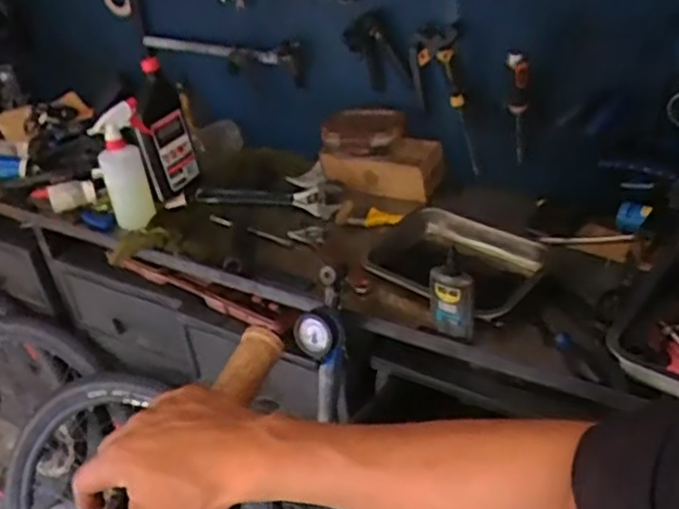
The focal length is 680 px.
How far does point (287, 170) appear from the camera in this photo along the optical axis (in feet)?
4.45

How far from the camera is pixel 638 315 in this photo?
2.429 ft

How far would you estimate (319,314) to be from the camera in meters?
0.92

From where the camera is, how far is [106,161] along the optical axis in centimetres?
122.0

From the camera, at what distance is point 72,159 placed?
144.4 cm

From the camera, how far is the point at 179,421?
0.46 meters

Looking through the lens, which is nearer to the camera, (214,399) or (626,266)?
(214,399)

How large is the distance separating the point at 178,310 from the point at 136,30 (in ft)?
2.14

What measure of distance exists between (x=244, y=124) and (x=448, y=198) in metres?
0.53

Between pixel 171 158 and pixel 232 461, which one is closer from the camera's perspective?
pixel 232 461

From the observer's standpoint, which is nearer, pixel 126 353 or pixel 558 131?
pixel 558 131

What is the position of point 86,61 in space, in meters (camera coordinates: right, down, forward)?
(-0.612, -0.468, 1.660)

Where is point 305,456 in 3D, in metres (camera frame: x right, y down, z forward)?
(-0.021, 0.129, 0.437)

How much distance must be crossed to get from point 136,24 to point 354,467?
1285mm

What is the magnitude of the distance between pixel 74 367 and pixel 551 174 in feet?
3.48

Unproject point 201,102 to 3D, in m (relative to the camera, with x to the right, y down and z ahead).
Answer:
(-0.299, -0.329, 1.485)

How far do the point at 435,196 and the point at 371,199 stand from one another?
126 mm

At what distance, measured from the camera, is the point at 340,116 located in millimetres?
1222

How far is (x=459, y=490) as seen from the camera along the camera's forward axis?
16.59 inches

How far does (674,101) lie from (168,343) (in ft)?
3.15

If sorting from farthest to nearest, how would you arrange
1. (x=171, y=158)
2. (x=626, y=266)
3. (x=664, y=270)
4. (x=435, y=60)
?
(x=171, y=158)
(x=435, y=60)
(x=626, y=266)
(x=664, y=270)

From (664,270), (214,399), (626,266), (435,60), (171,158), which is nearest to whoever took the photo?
(214,399)

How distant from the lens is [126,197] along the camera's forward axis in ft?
4.09
